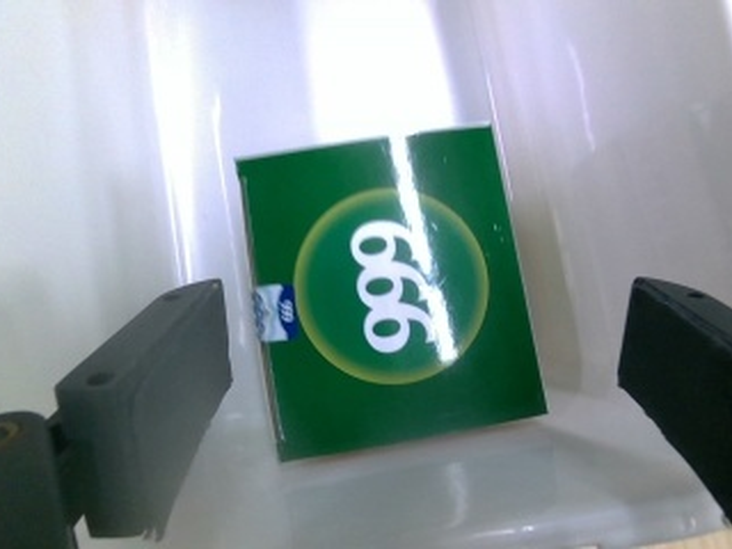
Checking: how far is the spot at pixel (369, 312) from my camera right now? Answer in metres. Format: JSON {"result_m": 0.143}
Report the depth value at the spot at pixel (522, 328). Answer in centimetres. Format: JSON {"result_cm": 14.2}
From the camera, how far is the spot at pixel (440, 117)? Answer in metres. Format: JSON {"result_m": 0.235}
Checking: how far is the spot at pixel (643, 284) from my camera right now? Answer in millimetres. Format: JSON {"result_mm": 91}
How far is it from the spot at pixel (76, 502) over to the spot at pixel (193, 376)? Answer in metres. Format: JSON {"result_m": 0.024}
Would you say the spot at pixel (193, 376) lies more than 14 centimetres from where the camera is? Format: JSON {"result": false}
